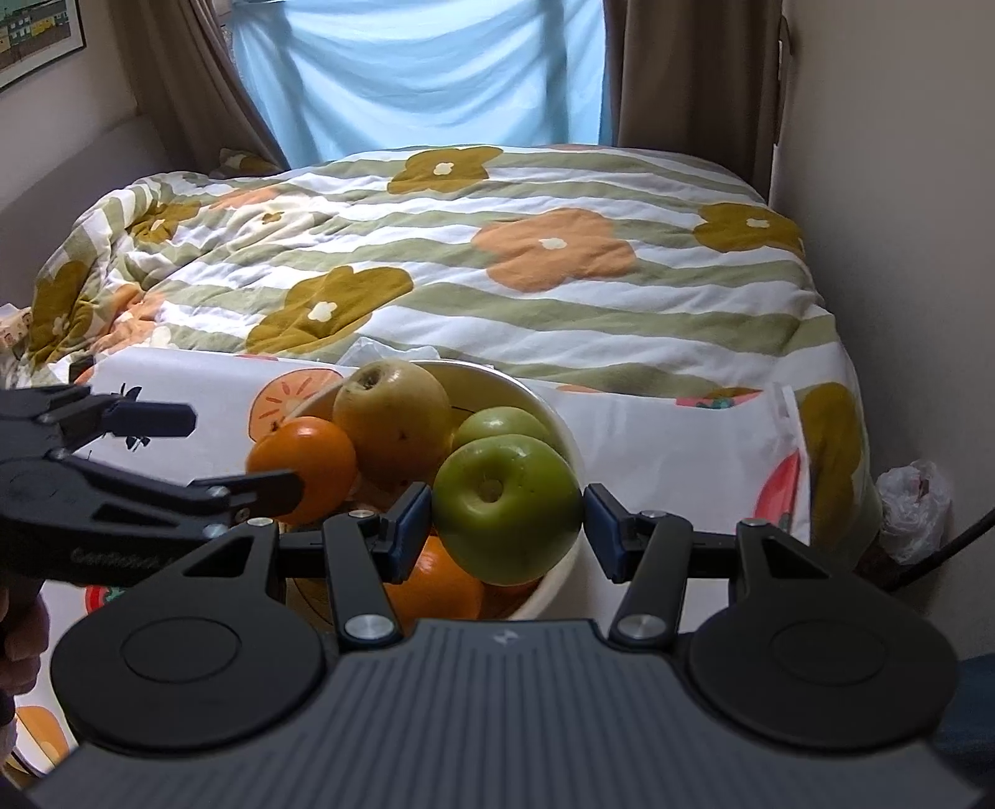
Distance of the flowered quilt at [623, 271] relative to the green apple at [505, 498] in cm? Answer in a sentence.
Answer: The distance of the green apple at [505, 498] from the flowered quilt at [623, 271] is about 67.4 centimeters.
What width must the gripper clear to close on the green apple at [505, 498] in cm? Answer in a sentence.
Answer: The span of the green apple at [505, 498] from edge to edge is 4.4 centimeters.
When you look at this photo, can you tell me which of the two, the bowl at [474, 389] or the green apple at [505, 498], is positioned farther away from the camera that took it? Answer in a sentence.
Answer: Of the bowl at [474, 389] and the green apple at [505, 498], the one sitting further away is the bowl.
What's the range from the camera to the flowered quilt at [623, 271] in cm? Answer in a sentence.
Answer: From the lens, the flowered quilt at [623, 271] is about 73.3 centimeters away.
